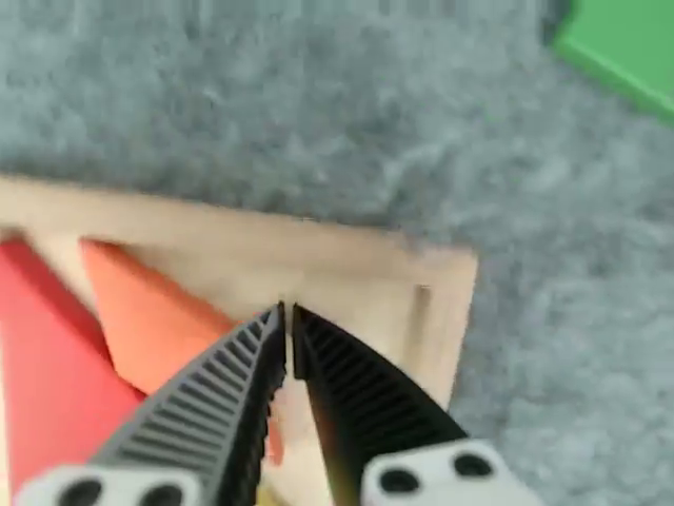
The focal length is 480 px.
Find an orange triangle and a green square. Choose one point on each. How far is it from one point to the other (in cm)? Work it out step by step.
Orange triangle: at (147, 316), depth ≈ 11.3 cm
Green square: at (621, 41), depth ≈ 8.6 cm
Gap across the image ≈ 10.9 cm
Depth gap = 11.3 - 8.6 = 2.7 cm
Total distance = √(gap across the image² + depth gap²) = √(10.9² + 2.7²) = 11.2 cm
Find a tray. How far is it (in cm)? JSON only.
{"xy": [316, 237], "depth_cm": 10.4}
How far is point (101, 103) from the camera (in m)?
0.10
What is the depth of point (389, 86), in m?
0.09
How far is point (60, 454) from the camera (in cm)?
12.7
